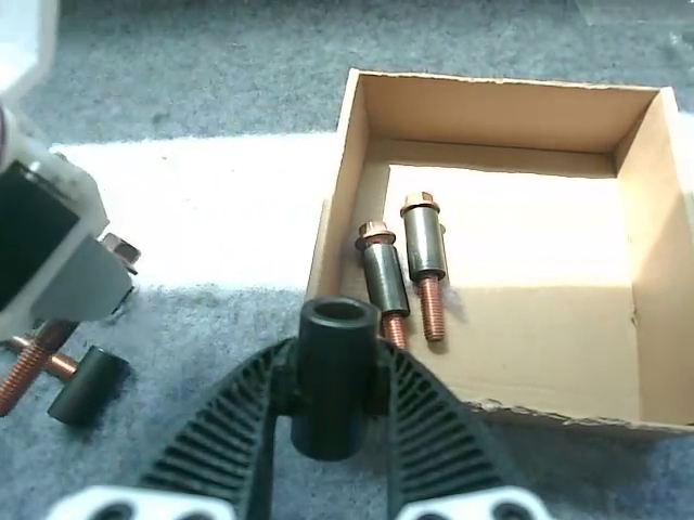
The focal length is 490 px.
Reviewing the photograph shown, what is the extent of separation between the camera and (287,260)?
25.4 cm

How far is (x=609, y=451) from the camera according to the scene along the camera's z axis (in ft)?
0.681

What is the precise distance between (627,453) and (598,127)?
158mm

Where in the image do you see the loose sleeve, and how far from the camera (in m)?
[88,385], 0.217 m

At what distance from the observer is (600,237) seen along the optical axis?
0.819 ft

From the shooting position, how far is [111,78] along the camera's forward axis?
1.041 ft

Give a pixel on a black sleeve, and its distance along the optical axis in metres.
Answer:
(331, 407), 0.113 metres

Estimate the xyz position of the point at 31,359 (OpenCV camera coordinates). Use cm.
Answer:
(-10.6, 3.2, 15.9)

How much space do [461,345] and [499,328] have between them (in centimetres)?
2.0

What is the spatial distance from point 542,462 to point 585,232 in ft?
0.379

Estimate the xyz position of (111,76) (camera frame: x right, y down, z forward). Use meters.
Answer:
(-0.161, -0.119, 0.318)

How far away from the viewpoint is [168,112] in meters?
0.303

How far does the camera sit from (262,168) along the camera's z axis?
280 mm

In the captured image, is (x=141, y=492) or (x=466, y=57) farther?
(x=466, y=57)

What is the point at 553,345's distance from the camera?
22.7 centimetres

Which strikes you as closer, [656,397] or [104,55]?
[656,397]

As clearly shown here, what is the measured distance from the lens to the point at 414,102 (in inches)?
10.01

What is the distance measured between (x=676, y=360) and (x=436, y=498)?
16.4 centimetres

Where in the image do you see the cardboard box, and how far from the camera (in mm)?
(347, 161), 231 mm

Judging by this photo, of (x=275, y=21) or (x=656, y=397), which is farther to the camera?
(x=275, y=21)
